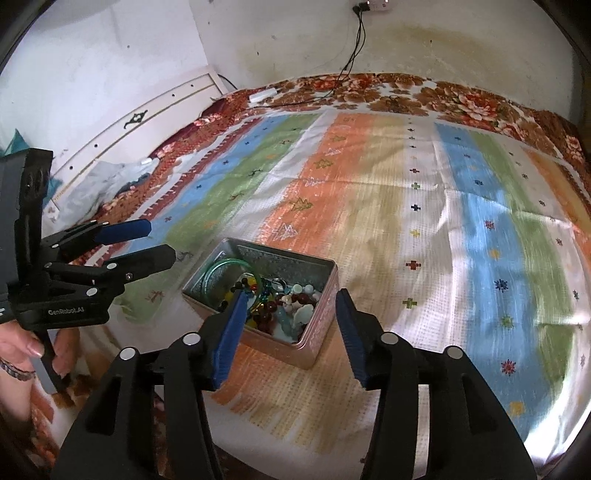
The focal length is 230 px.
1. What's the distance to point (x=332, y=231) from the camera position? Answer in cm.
32.6 centimetres
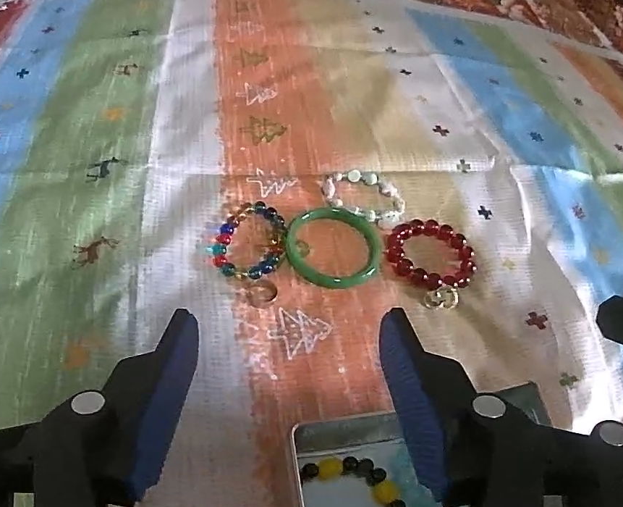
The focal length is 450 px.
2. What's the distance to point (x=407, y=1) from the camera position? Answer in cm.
67.7 centimetres
